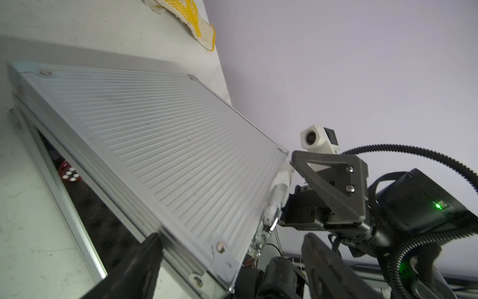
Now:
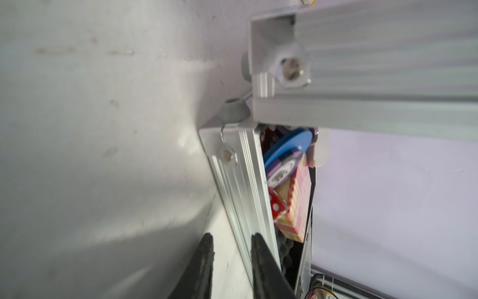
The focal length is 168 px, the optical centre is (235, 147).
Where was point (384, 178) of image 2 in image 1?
hidden
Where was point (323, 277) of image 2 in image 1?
[292, 261]
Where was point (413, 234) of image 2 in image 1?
hidden
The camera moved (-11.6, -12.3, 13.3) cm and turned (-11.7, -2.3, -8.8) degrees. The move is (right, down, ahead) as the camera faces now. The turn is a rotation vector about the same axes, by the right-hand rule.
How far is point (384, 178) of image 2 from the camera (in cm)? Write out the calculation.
Same point in image 1: hidden, so can't triangulate
Depth ≈ 40.8 cm
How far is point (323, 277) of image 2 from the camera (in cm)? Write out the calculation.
Same point in image 1: (292, 261)
Lens distortion: small, but non-square pixels can throw off triangulation
Depth ≈ 59.4 cm
